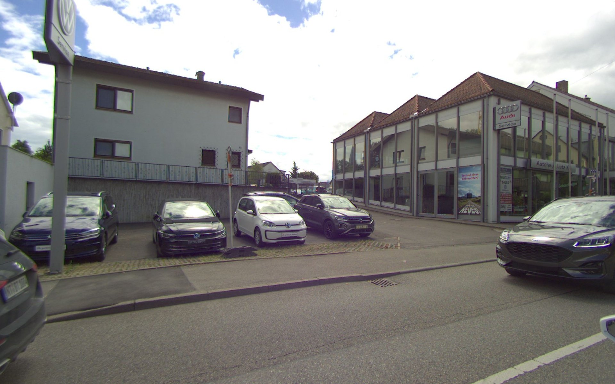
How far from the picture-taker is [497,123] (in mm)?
16051

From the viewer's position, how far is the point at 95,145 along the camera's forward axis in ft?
56.7

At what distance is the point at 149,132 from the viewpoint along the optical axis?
721 inches

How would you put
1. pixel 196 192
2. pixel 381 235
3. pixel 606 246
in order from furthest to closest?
1. pixel 196 192
2. pixel 381 235
3. pixel 606 246

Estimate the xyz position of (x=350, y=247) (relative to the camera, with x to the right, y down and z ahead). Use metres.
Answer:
(1.08, 1.35, 8.40)

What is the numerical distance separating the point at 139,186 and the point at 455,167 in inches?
679

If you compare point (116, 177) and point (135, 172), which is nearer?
point (116, 177)

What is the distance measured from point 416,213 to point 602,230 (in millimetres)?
13957

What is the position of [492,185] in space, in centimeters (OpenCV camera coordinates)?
(954, -43, 1646)

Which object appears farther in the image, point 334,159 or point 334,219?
point 334,159

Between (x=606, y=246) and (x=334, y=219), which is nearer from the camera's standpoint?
(x=606, y=246)

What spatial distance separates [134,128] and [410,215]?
54.6 ft

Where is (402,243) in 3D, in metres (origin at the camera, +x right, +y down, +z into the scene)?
(2.77, 1.41, 9.39)

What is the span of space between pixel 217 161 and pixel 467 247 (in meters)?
15.6

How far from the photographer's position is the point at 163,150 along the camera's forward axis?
1870cm

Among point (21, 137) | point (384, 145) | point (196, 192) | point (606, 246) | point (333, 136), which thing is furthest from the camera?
point (21, 137)

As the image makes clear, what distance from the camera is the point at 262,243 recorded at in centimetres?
931

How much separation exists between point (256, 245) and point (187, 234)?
1.82 meters

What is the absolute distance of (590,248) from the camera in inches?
207

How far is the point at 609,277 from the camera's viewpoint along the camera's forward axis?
530 cm

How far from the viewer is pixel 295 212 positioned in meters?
10.2

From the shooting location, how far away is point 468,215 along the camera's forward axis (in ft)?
56.3

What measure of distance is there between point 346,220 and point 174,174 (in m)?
12.5
